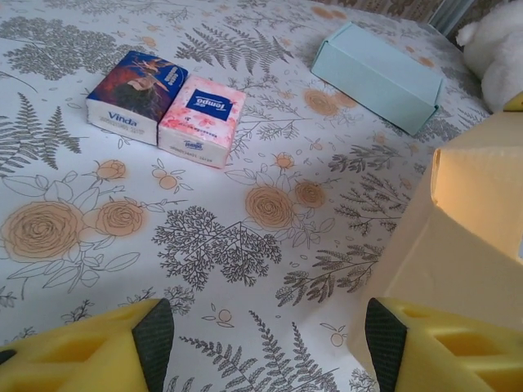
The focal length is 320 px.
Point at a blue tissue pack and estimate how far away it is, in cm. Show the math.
Position in the image: (137, 97)
Endpoints: (103, 80), (167, 109)
Span in the image = √((167 - 103)² + (109 - 80)²) = 70 px
True span ≈ 5.1 cm
Depth = focal length × true span / span in the image = 320 × 5.1 / 70 = 23.3 cm
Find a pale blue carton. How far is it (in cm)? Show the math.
Position in the image: (377, 75)
Endpoints: (322, 43), (434, 111)
Span in the image = √((434 - 322)² + (111 - 43)²) = 131 px
True span ≈ 15.0 cm
Depth = focal length × true span / span in the image = 320 × 15.0 / 131 = 36.6 cm
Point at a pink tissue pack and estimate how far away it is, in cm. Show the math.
Position in the image: (202, 120)
Endpoints: (168, 110), (235, 131)
Span in the image = √((235 - 168)² + (131 - 110)²) = 70 px
True span ≈ 5.2 cm
Depth = focal length × true span / span in the image = 320 × 5.2 / 70 = 23.8 cm
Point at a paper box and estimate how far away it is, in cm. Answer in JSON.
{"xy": [458, 246], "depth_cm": 10.6}
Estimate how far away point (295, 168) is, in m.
0.283
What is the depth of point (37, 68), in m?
0.254
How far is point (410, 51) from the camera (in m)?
0.565
